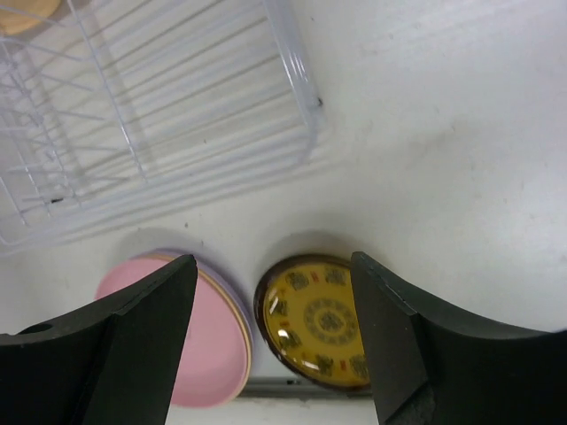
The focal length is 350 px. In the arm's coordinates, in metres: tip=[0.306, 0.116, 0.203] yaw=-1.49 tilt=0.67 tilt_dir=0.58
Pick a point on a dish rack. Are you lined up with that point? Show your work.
Dish rack: at (143, 105)
Spot straight below the gripper: (351, 179)
Error right in the picture: about -0.210 m
Error up in the picture: about 0.066 m
Picture right, in the arm's axes = (cos(yaw), sin(yaw)) = (cos(-1.49), sin(-1.49)) = (0.081, -0.997)
Picture up, in the arm's axes = (-sin(yaw), cos(yaw)) = (0.997, 0.081)
Move = error right * picture right + error up * picture up = -0.210 * (0.081, -0.997) + 0.066 * (0.997, 0.081) = (0.049, 0.215) m
Target = tip + move = (0.306, 0.116) + (0.049, 0.215) = (0.355, 0.331) m
Length of the move = sqrt(0.049^2 + 0.215^2) = 0.221 m
Lined up (within 0.02 m)? 0.221 >= 0.02, so no
